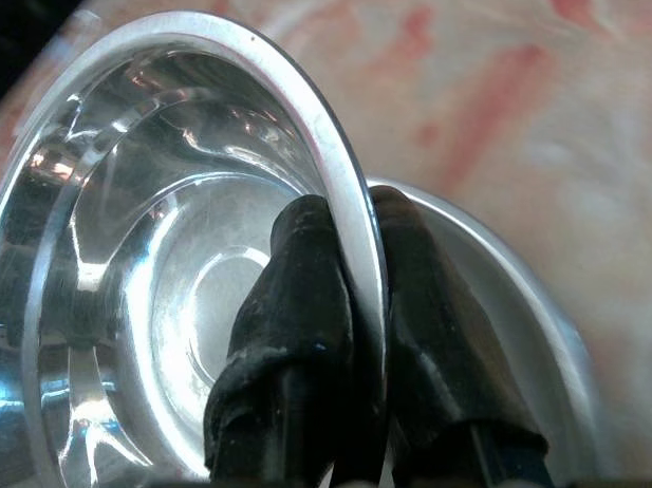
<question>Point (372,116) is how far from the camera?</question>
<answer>20.7 cm</answer>
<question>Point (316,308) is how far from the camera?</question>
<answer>5.5 cm</answer>
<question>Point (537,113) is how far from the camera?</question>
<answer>16.4 cm</answer>
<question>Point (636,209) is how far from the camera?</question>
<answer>13.3 cm</answer>
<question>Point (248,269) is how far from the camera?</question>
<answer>13.3 cm</answer>
